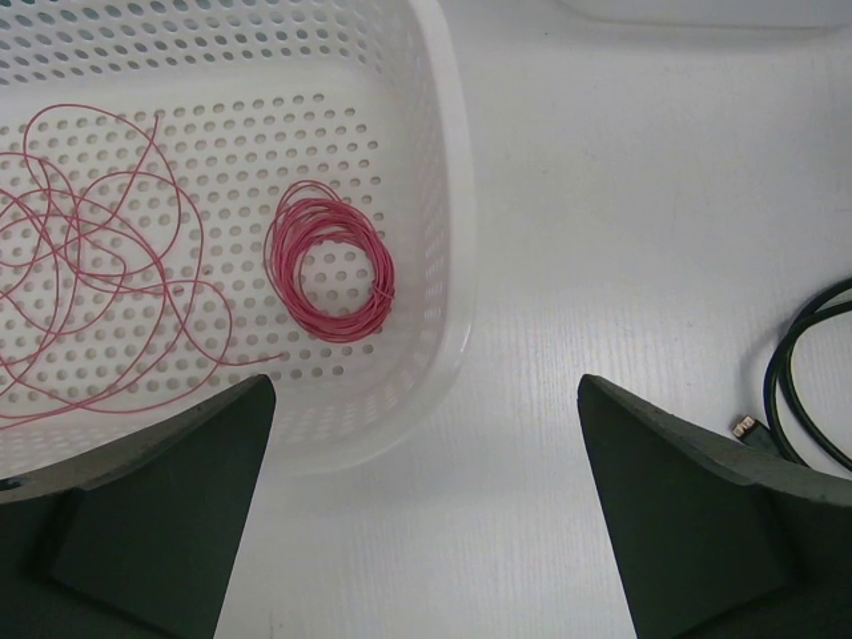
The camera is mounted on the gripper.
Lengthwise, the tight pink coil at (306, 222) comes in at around 3.7 inches.
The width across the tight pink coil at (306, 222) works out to 2.5 inches.
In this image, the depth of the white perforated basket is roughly 12.0 inches.
